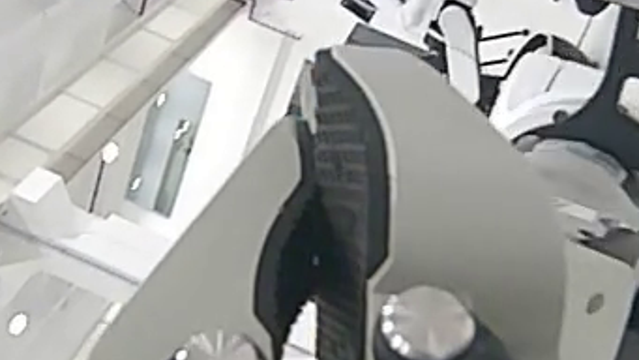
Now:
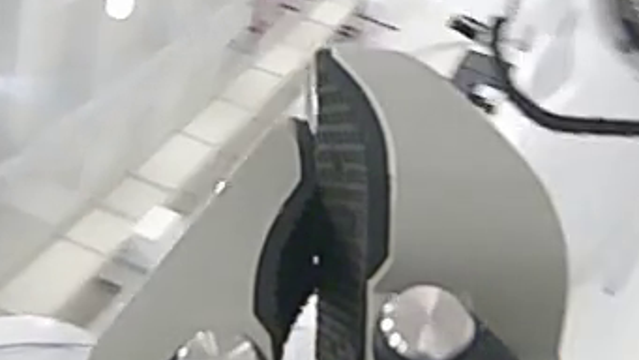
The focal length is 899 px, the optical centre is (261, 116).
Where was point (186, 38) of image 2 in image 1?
out of view
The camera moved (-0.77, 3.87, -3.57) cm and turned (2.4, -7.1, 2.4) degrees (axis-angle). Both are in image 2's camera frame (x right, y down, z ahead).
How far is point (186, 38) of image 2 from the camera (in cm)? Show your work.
Match in image 1: out of view, so can't triangulate
Estimated depth ≈ 660.1 cm
